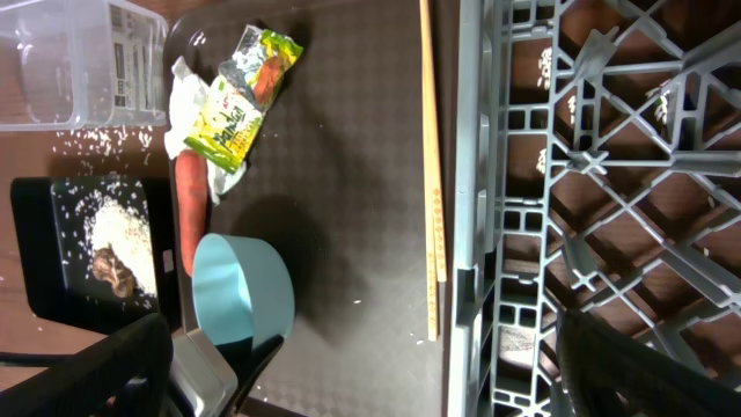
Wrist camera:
Prompt: The orange carrot: how far in front of the fingers, along the direction the hand points, in centimetres?
Response: 26.6 centimetres

Prompt: How far is the light-blue cup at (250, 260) from the end effector fingertips, in centimetres?
Response: 23.0 centimetres

Prompt: Should the hand be moved left or right to match up with the orange carrot?
Response: Left

